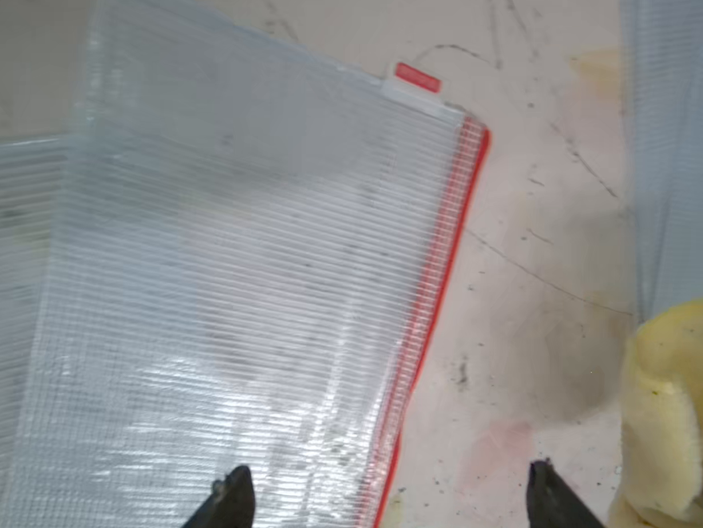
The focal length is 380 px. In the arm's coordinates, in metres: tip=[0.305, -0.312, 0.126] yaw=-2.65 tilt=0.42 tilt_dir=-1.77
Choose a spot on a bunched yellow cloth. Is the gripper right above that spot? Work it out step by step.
Bunched yellow cloth: pixel (693, 411)
Spot straight below the gripper: (334, 343)
Error right in the picture ~ 0.126 m
Error up in the picture ~ -0.008 m
Picture right, in the arm's axes = (cos(yaw), sin(yaw)) = (cos(-2.65), sin(-2.65)) = (-0.882, -0.472)
Picture up, in the arm's axes = (-sin(yaw), cos(yaw)) = (0.472, -0.882)
Move = error right * picture right + error up * picture up = 0.126 * (-0.882, -0.472) + (-0.008) * (0.472, -0.882) = (-0.115, -0.052) m
Goal = tip + move = (0.305, -0.312) + (-0.115, -0.052) = (0.190, -0.364) m
Distance to move = sqrt((-0.115)**2 + (-0.052)**2) = 0.126 m
Lined up (within 0.02 m)? 0.126 >= 0.02, so no
